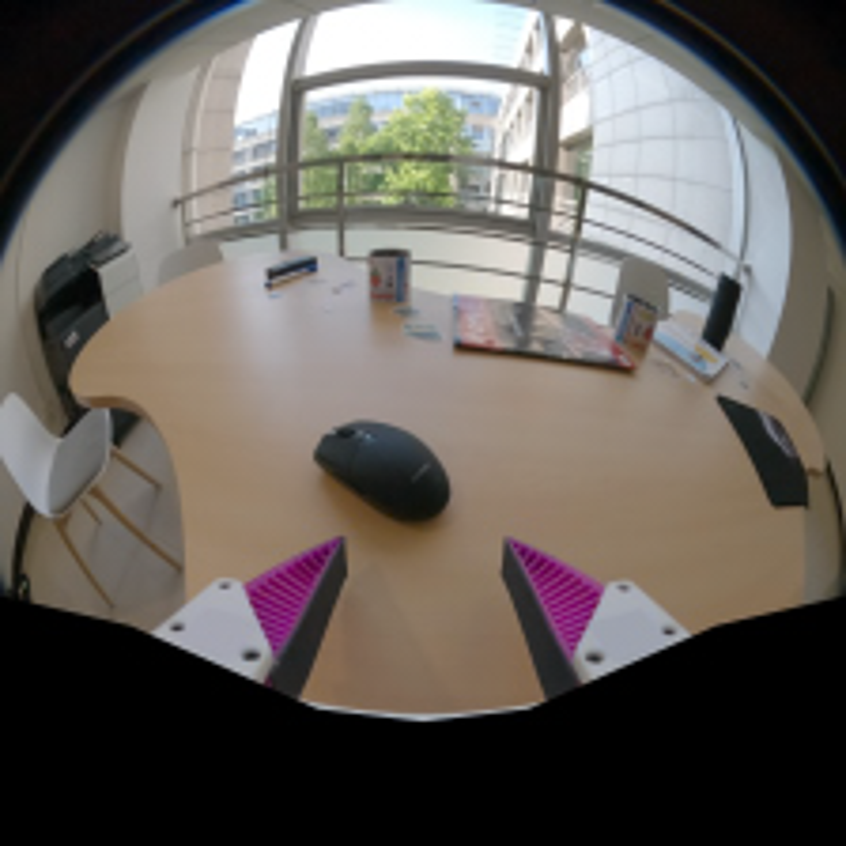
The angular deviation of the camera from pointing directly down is 49°.
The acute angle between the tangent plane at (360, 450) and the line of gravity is 65°.
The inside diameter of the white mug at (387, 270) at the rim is 62 millimetres.
